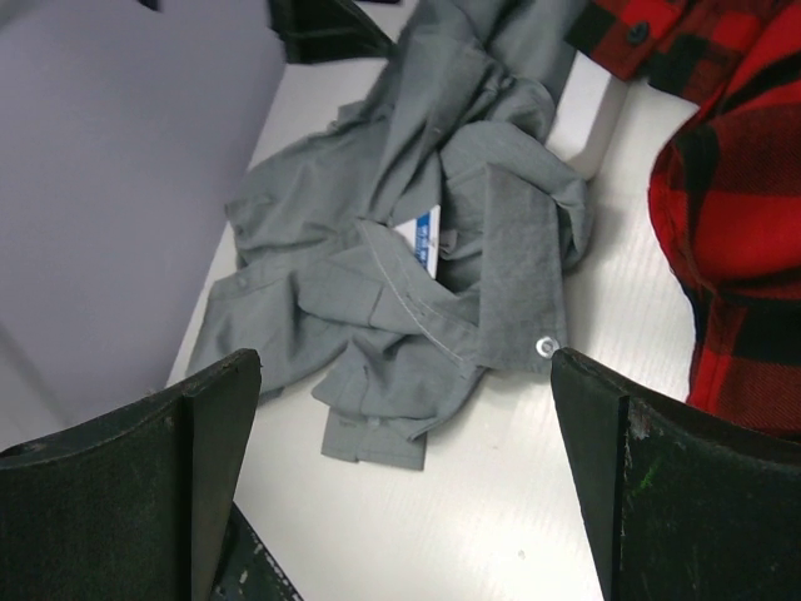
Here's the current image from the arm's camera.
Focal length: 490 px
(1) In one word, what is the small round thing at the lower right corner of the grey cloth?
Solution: button
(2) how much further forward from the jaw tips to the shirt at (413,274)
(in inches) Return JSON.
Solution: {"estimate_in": 5.3}
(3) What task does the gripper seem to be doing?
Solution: It seems to be handling clothes laid on a white surface, perhaps to fold or sort them.
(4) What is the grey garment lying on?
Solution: a white surface
